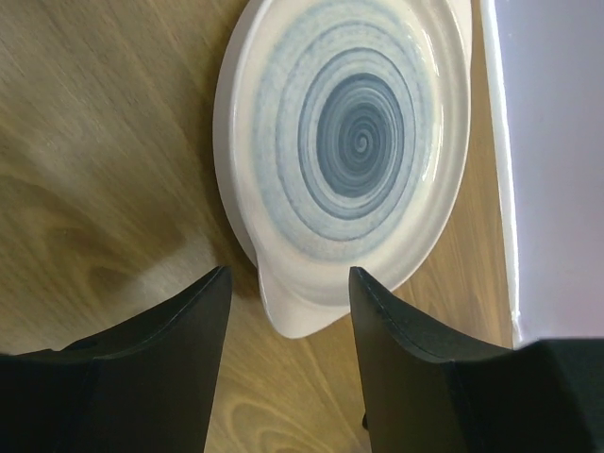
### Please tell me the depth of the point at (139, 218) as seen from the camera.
Around 14.9 cm.

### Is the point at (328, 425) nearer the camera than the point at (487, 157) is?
Yes.

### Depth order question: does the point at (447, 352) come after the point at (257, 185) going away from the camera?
No.

